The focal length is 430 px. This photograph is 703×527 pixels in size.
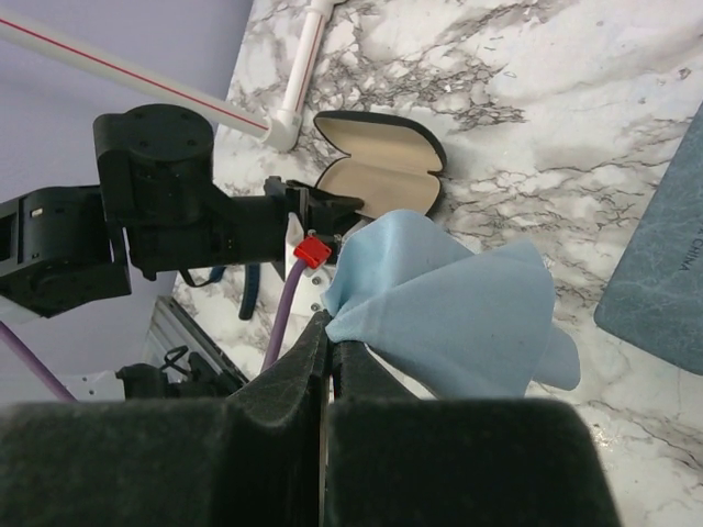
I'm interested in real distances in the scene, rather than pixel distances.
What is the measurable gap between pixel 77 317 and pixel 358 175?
1.946 feet

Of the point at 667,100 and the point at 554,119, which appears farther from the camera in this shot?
the point at 554,119

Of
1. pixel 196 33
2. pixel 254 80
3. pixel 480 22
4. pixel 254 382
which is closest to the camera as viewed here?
pixel 254 382

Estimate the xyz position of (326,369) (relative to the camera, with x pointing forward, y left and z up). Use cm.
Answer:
(10.0, 0.6, -2.4)

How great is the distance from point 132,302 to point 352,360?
81.3 centimetres

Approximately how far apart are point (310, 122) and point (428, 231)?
44.9 cm

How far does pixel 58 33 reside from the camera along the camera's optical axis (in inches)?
14.53

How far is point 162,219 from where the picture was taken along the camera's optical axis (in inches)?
11.17

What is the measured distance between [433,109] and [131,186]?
280mm

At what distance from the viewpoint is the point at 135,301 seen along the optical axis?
2.624 ft

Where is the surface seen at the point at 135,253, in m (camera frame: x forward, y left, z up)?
(0.303, 0.155, 0.010)

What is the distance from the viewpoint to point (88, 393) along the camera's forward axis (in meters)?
0.47

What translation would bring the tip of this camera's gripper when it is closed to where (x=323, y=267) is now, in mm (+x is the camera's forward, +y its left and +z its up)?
(136, 15, 19)

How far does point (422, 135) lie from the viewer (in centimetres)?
36.6

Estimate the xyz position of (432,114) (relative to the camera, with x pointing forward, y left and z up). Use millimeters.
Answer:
(413, -74, 146)

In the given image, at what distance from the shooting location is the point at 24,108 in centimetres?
60.0

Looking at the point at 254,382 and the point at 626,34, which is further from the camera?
the point at 626,34

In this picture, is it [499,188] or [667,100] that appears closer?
[667,100]

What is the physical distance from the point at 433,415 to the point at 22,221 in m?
0.34

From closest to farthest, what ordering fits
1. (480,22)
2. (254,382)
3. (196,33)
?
(254,382)
(480,22)
(196,33)

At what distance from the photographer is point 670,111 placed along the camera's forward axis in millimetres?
276

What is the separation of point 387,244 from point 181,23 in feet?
2.42

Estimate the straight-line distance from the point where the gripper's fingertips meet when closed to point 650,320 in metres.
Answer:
0.20

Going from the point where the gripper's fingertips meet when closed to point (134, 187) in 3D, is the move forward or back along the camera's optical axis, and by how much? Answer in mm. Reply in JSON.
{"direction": "forward", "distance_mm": 115}

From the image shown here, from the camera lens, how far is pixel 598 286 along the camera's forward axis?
294 mm

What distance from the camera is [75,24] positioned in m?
0.61

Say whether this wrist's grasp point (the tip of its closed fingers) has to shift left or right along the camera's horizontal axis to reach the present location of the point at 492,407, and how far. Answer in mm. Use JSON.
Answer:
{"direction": "right", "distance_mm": 16}
